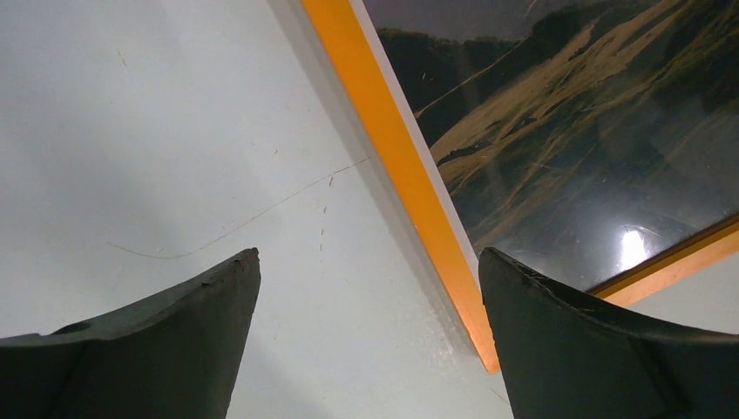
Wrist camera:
- what's the real distance the spot at (342, 110) to the orange rail at (410, 183)
- About 2.4 in
- I need to know which is nearer the camera, the spot at (373, 78) or the spot at (701, 184).
- The spot at (373, 78)
- Could you work out the distance between the spot at (701, 184) and the spot at (634, 138)?
- About 3.1 in
- Please tell me whether the spot at (494, 319) or the orange rail at (410, 183) is farther from the camera.
- The orange rail at (410, 183)
- What is the depth value of the spot at (634, 138)?
- About 10.0 in
- Which one is deeper in the image, the spot at (568, 241) or the spot at (342, 110)?
- The spot at (568, 241)
